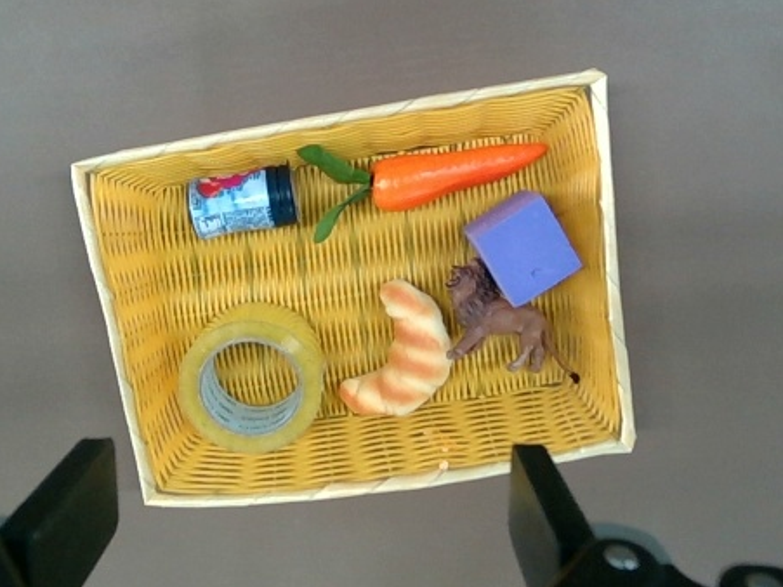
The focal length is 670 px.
Query: If the ratio of the length of the yellow basket at pixel (169, 282) to the length of the tape were reported as less than 1, would that be an error?
Result: yes
Query: To tow the yellow basket at pixel (169, 282) toward the nearer side edge of the picture, do you pull it left?
Result: yes
Query: From the camera's view, which of the two is not the rightmost: the tape or the croissant?
Result: the tape
Query: Which would need a bigger patch of clear table to be put down, the yellow basket at pixel (169, 282) or the tape?
Result: the yellow basket
Query: If the picture were reflected across its vertical centre line, is the tape then to the right or left of the croissant?
Result: right
Query: Should a planner that only sees the left half of the picture be able to grasp the yellow basket at pixel (169, 282)?
Result: yes
